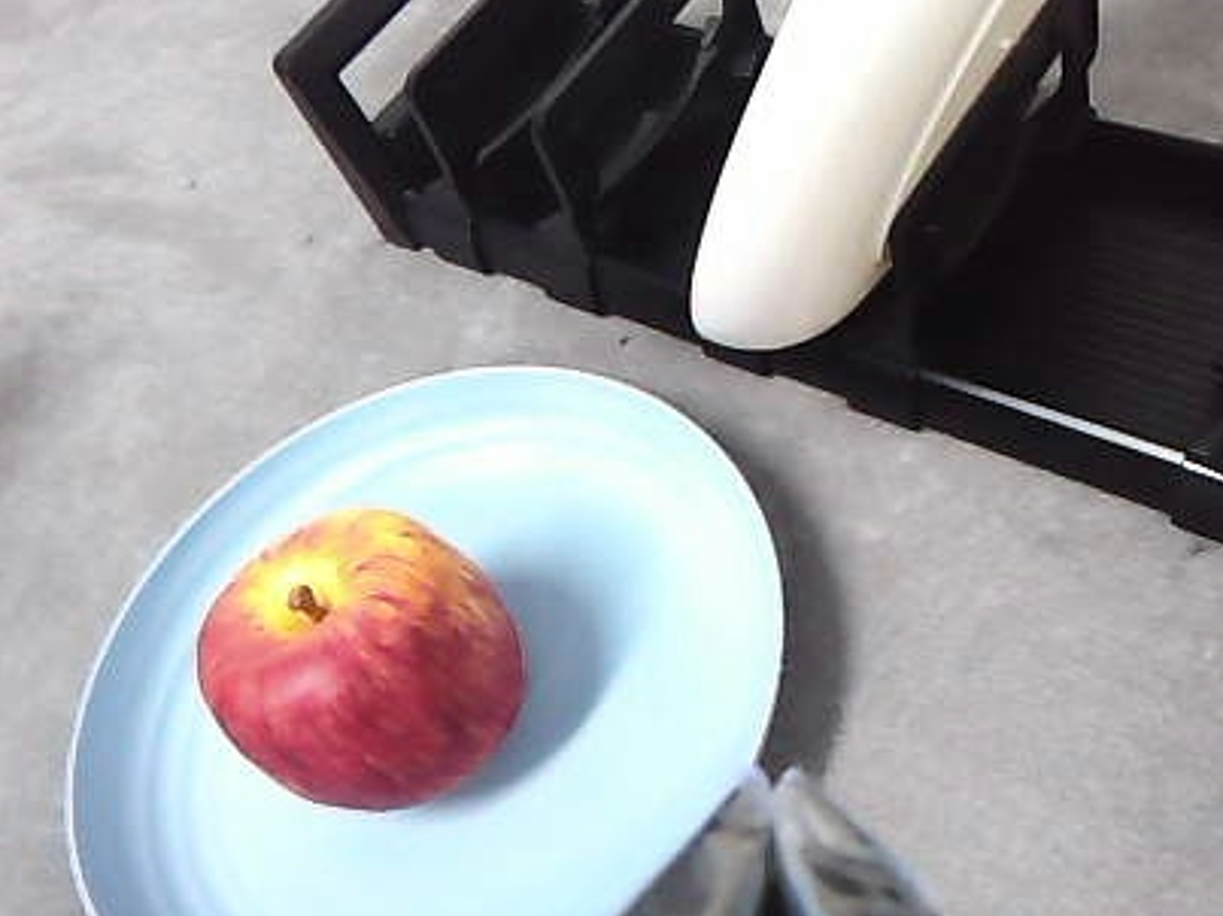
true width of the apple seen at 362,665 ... 2.9 in
